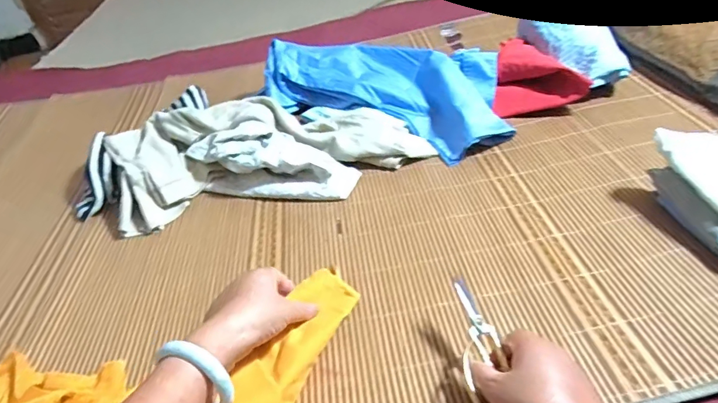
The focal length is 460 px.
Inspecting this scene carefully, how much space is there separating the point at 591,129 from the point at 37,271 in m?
0.864

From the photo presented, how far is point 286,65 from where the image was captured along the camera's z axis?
888 millimetres

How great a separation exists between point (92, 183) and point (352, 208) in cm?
42.6

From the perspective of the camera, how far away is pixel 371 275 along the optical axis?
565 mm

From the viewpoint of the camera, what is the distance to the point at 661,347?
433 mm

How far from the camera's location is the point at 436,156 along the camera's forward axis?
0.747 metres

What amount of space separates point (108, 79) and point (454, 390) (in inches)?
46.01

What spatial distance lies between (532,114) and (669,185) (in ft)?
0.991

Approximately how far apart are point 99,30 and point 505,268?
161.0cm

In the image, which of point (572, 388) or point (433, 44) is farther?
point (433, 44)

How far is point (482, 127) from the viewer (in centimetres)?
72.3

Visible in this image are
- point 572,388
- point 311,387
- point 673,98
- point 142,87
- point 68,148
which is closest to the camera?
point 572,388

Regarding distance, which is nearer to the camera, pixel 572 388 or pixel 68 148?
pixel 572 388

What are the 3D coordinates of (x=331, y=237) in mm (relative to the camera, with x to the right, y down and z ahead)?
(-38, 49, 620)

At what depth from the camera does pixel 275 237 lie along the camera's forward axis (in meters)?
0.635

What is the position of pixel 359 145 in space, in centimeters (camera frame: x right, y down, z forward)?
(0.0, -9.0, 72.8)

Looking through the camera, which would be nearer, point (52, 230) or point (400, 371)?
point (400, 371)

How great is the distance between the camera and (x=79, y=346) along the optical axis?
53.7 cm

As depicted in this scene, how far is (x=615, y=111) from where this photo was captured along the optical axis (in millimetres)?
773

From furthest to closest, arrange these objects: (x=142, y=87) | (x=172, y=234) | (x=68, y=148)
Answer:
(x=142, y=87) > (x=68, y=148) > (x=172, y=234)

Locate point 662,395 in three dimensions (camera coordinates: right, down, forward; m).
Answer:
(0.265, 0.169, 0.397)

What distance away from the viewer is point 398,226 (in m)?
0.632

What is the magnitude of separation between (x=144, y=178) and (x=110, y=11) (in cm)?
126.4
